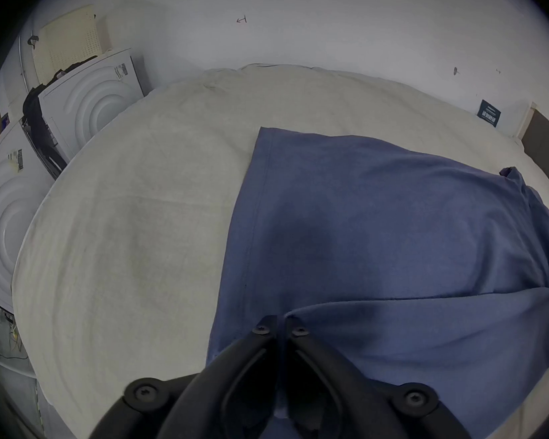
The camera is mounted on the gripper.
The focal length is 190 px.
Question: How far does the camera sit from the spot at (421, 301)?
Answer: roughly 105 mm

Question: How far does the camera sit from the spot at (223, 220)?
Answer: roughly 156 mm

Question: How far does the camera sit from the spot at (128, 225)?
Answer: roughly 165 mm

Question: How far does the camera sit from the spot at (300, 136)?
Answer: roughly 212 mm

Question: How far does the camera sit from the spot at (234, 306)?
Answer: roughly 115 mm

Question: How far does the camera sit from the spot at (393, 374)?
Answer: roughly 82 mm

